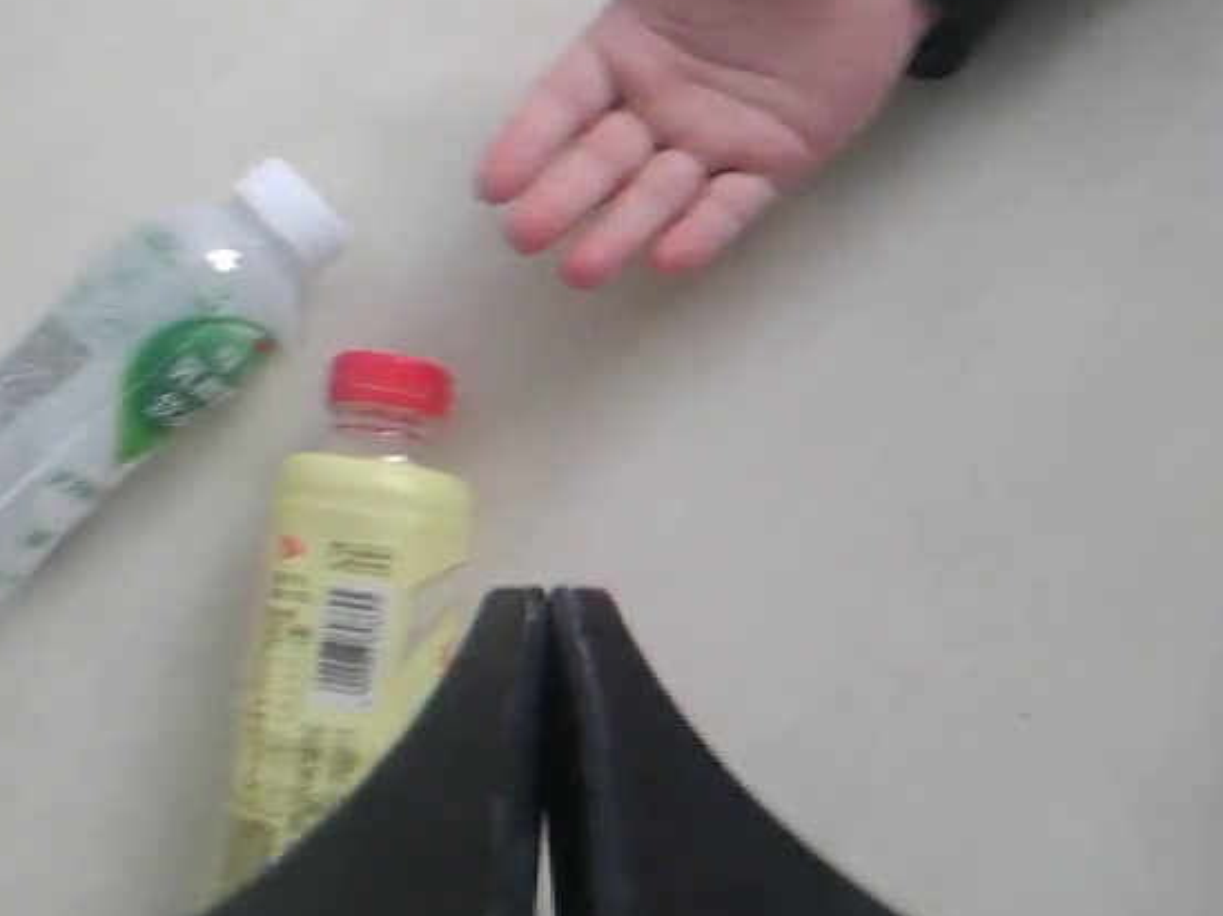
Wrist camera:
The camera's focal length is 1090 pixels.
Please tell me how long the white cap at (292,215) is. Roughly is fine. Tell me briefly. Probably 0.04 metres.
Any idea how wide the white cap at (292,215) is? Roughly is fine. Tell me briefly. Best guess: 0.02 metres.
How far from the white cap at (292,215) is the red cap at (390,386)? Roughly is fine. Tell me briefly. Best guess: 0.07 metres.
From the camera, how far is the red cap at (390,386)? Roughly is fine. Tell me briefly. About 0.35 metres from the camera.
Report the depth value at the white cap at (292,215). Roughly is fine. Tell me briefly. Somewhere near 0.36 metres.
